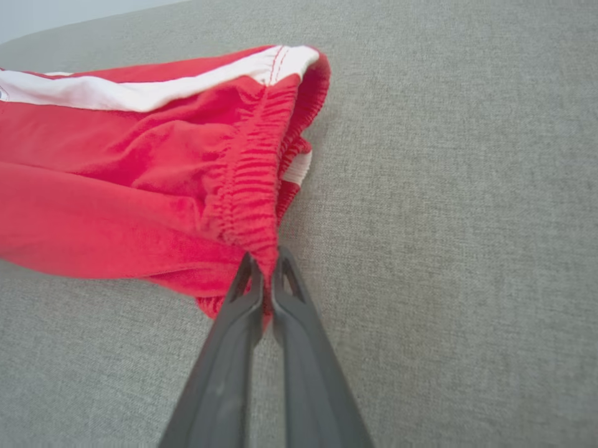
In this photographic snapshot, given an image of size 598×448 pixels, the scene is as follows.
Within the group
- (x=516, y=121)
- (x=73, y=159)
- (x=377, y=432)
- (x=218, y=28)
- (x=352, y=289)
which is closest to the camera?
(x=377, y=432)

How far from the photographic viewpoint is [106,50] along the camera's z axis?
26.6 cm

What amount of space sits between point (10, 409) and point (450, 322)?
0.20 m

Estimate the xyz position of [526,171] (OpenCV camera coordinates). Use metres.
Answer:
(0.097, -0.022, 0.134)

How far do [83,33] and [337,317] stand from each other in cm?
40.0

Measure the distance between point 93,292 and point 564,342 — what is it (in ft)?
0.64

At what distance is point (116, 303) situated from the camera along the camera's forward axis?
14.0cm

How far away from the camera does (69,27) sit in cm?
34.7

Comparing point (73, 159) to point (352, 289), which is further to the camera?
point (73, 159)

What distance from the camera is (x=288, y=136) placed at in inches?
5.33

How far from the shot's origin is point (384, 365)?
4.39 inches

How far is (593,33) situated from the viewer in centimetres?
17.2

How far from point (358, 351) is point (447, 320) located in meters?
0.03

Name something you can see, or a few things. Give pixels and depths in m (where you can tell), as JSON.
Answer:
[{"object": "shorts", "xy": [115, 168], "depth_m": 0.152}, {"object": "gathered elastic waistband", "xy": [266, 262]}]

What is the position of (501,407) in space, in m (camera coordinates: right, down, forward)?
(0.066, 0.059, 0.101)

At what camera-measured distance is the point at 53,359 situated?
136 millimetres

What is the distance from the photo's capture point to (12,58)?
1.079ft

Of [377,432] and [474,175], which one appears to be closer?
[377,432]
